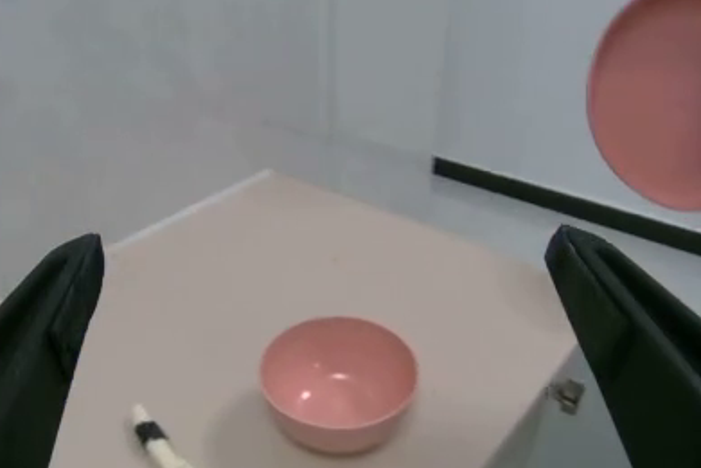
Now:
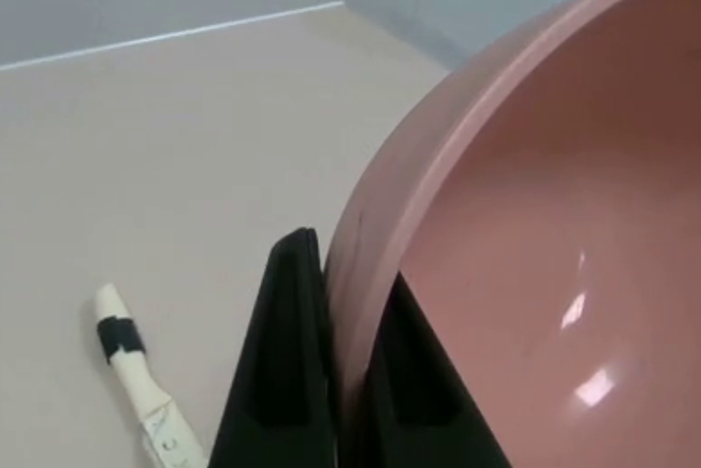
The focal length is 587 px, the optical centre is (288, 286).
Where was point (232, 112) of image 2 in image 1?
[202, 269]
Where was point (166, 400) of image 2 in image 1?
[183, 463]
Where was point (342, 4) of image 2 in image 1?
[272, 172]
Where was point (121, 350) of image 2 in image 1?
[150, 440]
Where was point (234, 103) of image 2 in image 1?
[203, 263]
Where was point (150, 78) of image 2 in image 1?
[141, 260]
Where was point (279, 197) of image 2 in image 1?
[242, 321]
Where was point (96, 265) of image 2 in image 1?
[127, 393]
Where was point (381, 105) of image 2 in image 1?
[309, 237]
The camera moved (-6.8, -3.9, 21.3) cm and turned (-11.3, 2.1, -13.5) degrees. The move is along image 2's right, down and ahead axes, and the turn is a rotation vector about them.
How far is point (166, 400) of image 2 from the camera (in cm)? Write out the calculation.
In image 1: (183, 463)
Lens distortion: small
Without the rotation = (183, 463) rotated by (11.3, -2.1, 13.5) degrees = (141, 314)
Shift in y = 314 - 400 = -86 px
Pixels from centre = 314 - 286 = 28 px
Depth = (focal length * move down - pixels from centre * move ahead) / shift = (587 * (-3.9) - 28 * 21.3) / (-86) = (-2289.3 - 596.4) / (-86) = -2885.7 / (-86) = 33.6 cm
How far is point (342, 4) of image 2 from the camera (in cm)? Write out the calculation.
In image 1: (272, 172)
Lens distortion: small
Without the rotation = (272, 172) rotated by (11.3, -2.1, 13.5) degrees = (292, 43)
Shift in x = 292 - 342 = -50 px
Pixels from centre = 292 - 288 = 4 px
Depth = (focal length * move right - pixels from centre * move ahead) / shift = (587 * (-6.8) - 4 * 21.3) / (-50) = (-3991.6 - 85.2) / (-50) = -4076.8 / (-50) = 81.5 cm
